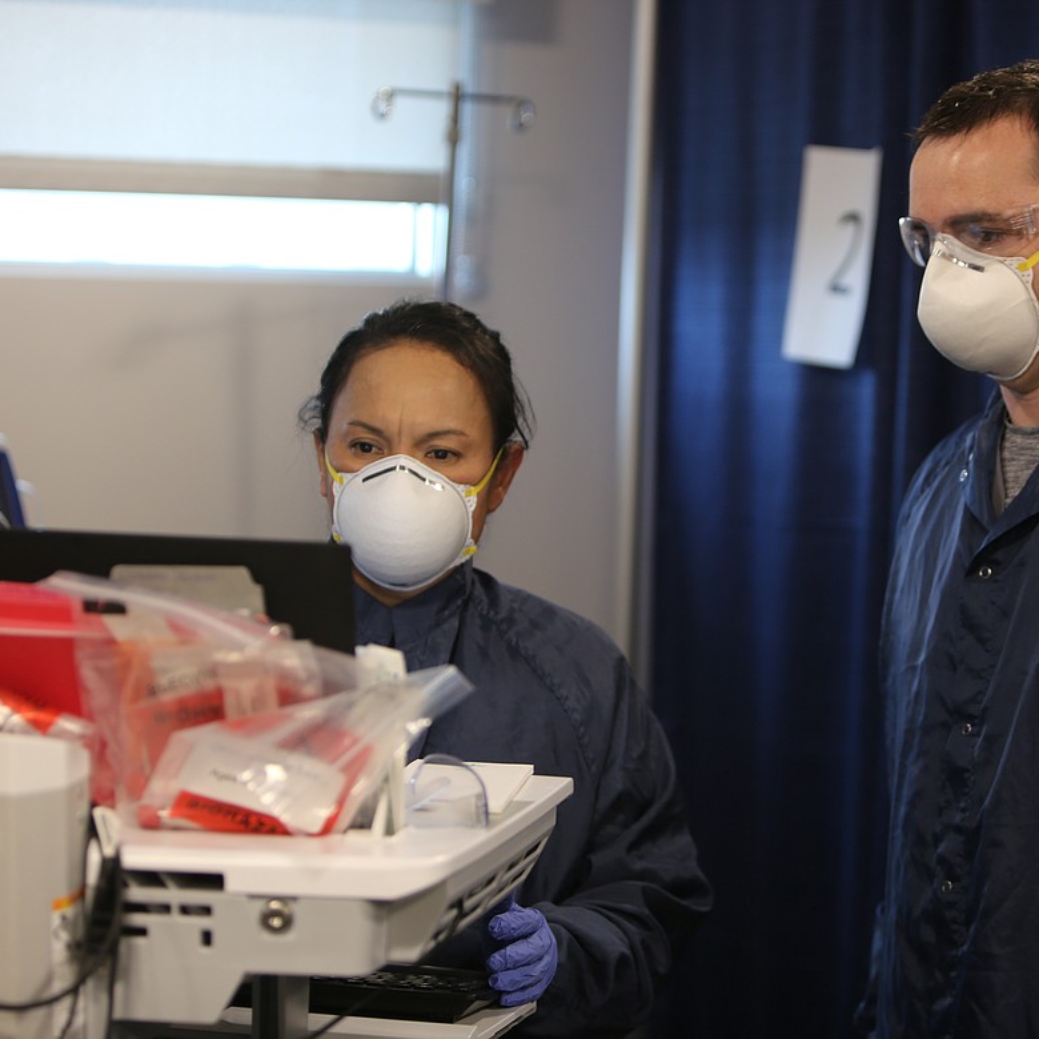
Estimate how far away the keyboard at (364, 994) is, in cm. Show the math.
Edges: (243, 982), (494, 999)
Physical span ≈ 19.7 cm
Span in pixels = √((494 − 243)² + (999 − 982)²) = 252 px
Focal length ≈ 1550 px
Depth = focal length × physical span ÷ span in pixels = 1550 × 19.7 ÷ 252 = 121.2 cm
